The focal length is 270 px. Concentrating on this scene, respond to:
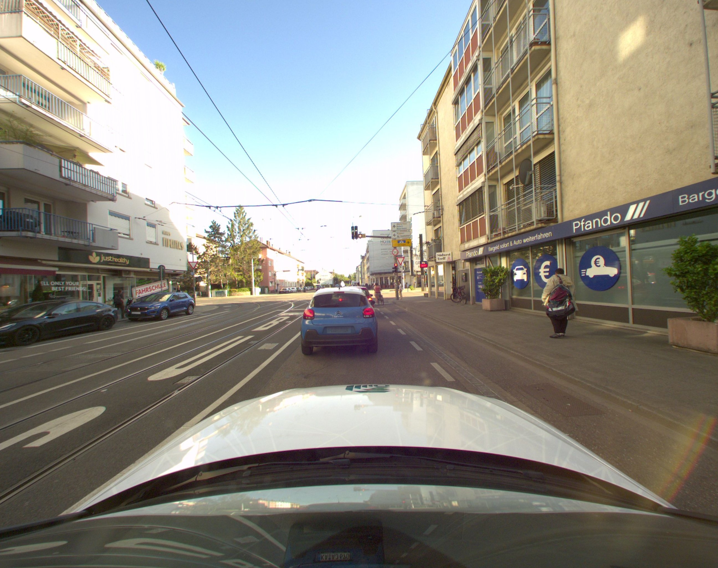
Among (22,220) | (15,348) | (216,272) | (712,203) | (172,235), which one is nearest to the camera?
(712,203)

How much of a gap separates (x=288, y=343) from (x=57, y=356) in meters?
5.80

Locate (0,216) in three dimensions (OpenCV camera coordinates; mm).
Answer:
(-15200, -2704, 11233)

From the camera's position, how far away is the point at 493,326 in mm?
7993

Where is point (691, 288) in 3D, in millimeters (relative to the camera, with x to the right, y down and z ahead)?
(5562, 101, 4568)

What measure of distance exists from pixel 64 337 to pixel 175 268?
1330cm

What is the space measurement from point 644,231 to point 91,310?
20.4 meters

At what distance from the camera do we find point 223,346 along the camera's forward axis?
23.4ft

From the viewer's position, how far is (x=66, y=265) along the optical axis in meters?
14.1

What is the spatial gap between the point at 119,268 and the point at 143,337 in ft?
39.3

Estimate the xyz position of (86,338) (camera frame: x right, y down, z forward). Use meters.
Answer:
(-10.25, 2.05, 9.92)

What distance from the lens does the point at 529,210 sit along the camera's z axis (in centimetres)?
907

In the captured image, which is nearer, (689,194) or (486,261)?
(689,194)

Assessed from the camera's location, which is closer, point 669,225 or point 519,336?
point 519,336

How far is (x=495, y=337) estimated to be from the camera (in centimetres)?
659

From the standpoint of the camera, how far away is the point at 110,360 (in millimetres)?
6032

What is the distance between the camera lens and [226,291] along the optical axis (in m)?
57.9

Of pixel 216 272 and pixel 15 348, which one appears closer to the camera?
pixel 15 348

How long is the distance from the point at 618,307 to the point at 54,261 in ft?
75.8

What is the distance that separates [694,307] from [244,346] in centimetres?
918

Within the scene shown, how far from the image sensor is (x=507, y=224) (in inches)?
446

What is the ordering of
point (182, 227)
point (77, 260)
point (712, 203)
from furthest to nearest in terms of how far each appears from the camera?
point (182, 227) > point (77, 260) > point (712, 203)

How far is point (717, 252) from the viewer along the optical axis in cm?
438
